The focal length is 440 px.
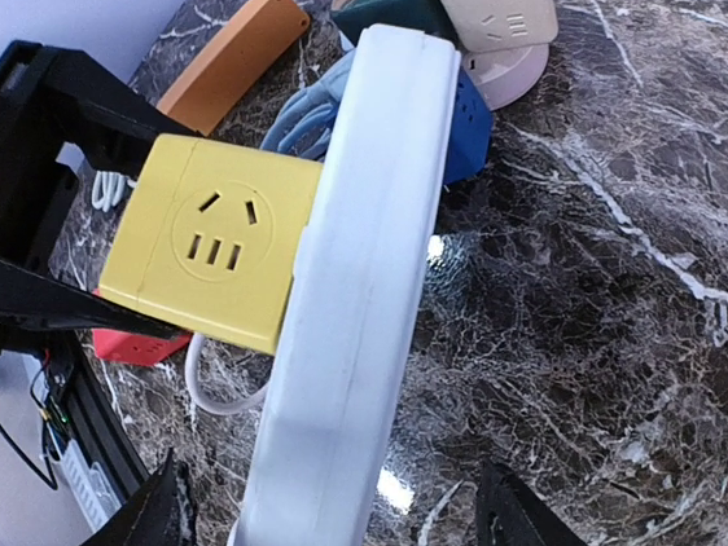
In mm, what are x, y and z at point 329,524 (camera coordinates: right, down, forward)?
(-7, 57, 89)

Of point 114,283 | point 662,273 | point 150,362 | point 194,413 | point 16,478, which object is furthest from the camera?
point 16,478

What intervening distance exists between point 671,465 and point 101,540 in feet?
0.728

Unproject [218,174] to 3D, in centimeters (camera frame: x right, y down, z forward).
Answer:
(-4.4, -3.0, 12.7)

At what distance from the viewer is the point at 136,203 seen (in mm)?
124

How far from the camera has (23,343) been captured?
1.330ft

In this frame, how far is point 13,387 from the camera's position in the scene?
0.496 m

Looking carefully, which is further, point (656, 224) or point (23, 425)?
point (23, 425)

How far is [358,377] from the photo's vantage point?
9.6cm

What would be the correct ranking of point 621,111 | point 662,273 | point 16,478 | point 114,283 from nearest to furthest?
point 114,283 → point 662,273 → point 621,111 → point 16,478

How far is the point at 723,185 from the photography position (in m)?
0.177

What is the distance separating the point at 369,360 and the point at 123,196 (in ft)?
1.434

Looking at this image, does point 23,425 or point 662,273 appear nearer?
point 662,273

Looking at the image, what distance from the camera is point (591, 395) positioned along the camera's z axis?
190 mm

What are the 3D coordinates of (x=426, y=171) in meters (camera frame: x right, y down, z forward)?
(0.016, -0.025, 0.107)

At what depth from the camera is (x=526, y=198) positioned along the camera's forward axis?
0.753 feet

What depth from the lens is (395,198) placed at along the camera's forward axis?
0.105 m

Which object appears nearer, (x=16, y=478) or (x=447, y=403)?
(x=447, y=403)

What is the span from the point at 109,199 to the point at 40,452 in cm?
33.1

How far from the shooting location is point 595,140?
0.217 meters

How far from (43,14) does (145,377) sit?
500 mm

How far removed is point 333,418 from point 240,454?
21.9cm

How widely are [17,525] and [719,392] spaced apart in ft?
2.583
